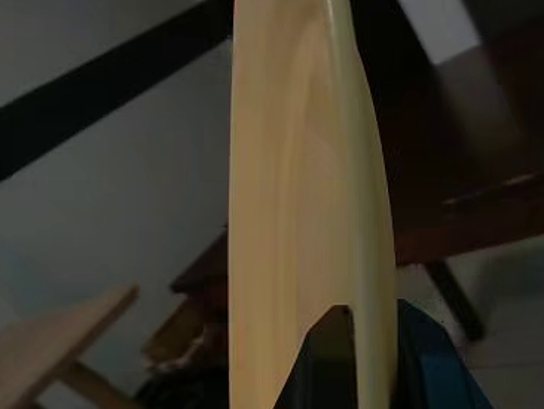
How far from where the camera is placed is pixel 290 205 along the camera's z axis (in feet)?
0.60

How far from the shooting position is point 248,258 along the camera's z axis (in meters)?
0.21

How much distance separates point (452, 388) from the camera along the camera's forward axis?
0.07 meters

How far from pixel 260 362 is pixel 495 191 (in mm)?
403

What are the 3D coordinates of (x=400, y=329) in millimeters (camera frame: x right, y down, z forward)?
(18, 17, 81)

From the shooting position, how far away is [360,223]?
0.240 ft

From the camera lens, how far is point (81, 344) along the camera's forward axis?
88.5cm

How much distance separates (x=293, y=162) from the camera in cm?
17.8

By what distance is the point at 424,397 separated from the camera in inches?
2.79

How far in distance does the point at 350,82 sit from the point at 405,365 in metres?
0.04

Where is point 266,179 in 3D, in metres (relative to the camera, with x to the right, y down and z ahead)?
(-0.002, -0.008, 0.195)

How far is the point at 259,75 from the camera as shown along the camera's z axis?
0.623ft

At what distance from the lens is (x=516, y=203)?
1.738 feet

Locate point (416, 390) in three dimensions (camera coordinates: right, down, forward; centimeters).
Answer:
(1.8, 2.3, 7.2)
